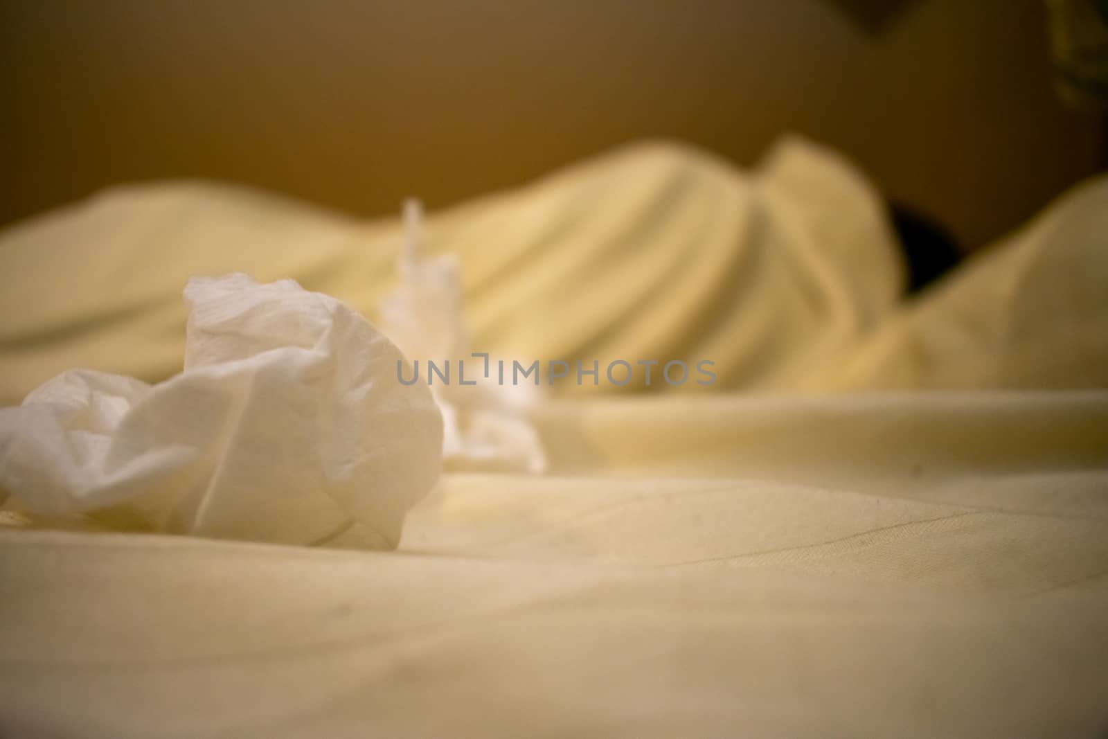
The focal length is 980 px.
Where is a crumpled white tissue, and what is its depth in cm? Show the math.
Location: (447, 341)
Opposite edges: (404, 201), (509, 470)
Span in the image = √((509 − 404)² + (470 − 201)²) = 289 px
Physical span ≈ 9.0 cm
Depth = focal length × physical span / span in the image = 980 × 9.0 / 289 = 30.5 cm
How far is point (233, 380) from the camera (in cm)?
18.4
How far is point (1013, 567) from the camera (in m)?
0.194
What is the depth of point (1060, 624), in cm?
17.6
